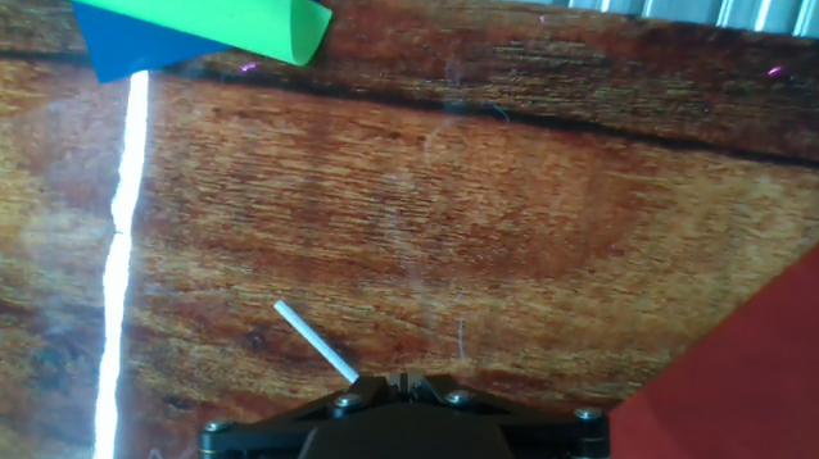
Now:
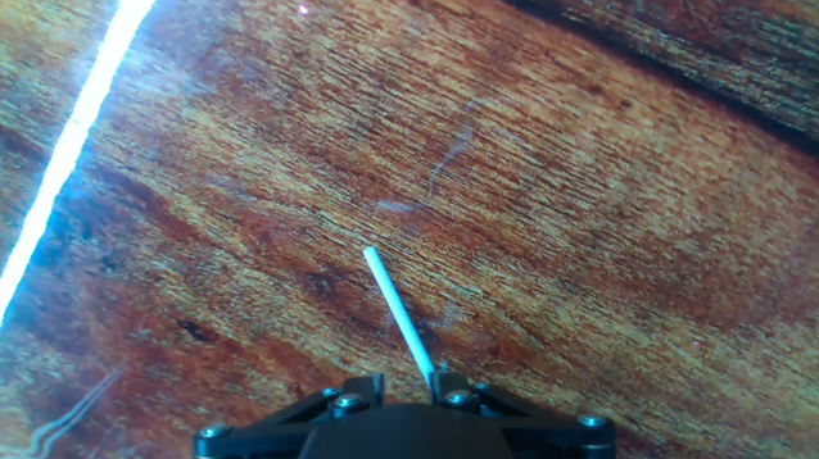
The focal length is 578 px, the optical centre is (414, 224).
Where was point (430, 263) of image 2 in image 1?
[327, 298]
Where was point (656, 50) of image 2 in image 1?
[427, 93]
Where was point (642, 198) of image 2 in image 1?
[459, 201]
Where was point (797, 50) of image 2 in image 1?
[528, 59]
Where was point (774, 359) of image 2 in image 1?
[604, 288]
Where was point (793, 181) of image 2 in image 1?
[563, 153]
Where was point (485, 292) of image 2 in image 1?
[376, 306]
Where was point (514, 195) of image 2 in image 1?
[368, 229]
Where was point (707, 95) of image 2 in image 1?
[476, 113]
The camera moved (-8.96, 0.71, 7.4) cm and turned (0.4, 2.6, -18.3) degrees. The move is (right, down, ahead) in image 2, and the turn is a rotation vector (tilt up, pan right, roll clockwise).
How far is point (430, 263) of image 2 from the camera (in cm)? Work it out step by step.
Match in image 1: (327, 298)
Lens distortion: small
Without the rotation = (327, 298) rotated by (-0.4, -2.6, 18.3) degrees = (281, 267)
Disparity in x = 281 − 430 = -149 px
Pixels from centre = 281 − 414 = -133 px
Depth = (focal length × move right − pixels from centre × move ahead) ÷ disparity = (578 × (-8.96) − (-133) × 7.4) ÷ (-149) = (-5178.88 − (-984.2)) ÷ (-149) = -4194.68 ÷ (-149) = 28.2 cm
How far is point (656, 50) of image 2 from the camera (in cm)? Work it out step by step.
Match in image 1: (427, 93)
Lens distortion: small
Without the rotation = (427, 93) rotated by (-0.4, -2.6, 18.3) degrees = (441, 104)
Disparity in x = 441 − 656 = -215 px
Pixels from centre = 441 − 414 = 27 px
Depth = (focal length × move right − pixels from centre × move ahead) ÷ disparity = (578 × (-8.96) − 27 × 7.4) ÷ (-215) = (-5178.88 − 199.8) ÷ (-215) = -5378.68 ÷ (-215) = 25.0 cm
